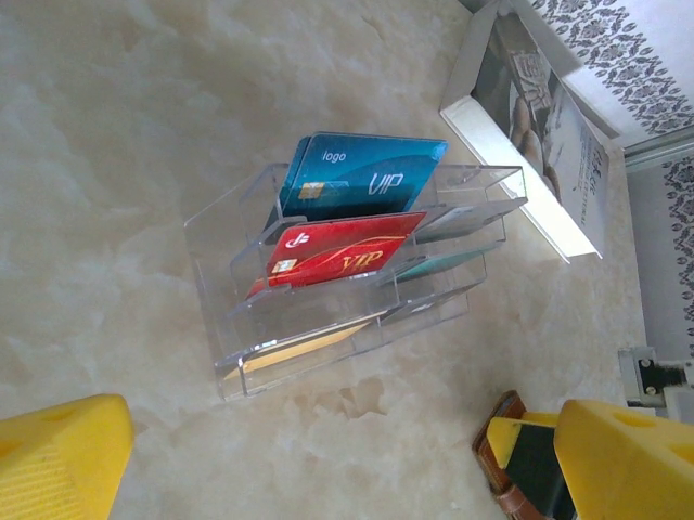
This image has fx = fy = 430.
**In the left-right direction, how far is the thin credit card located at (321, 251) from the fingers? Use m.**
That's 0.010 meters left.

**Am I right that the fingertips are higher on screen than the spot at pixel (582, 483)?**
Yes.

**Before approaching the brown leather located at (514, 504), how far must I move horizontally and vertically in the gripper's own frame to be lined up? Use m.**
Go 0.144 meters right and 0.265 meters down.

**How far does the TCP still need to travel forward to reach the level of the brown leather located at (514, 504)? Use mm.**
Close to 161 millimeters.

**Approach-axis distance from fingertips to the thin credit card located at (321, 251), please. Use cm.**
11.0 centimeters.

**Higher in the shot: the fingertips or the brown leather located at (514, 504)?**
In the shot, the fingertips appear higher than the brown leather located at (514, 504).

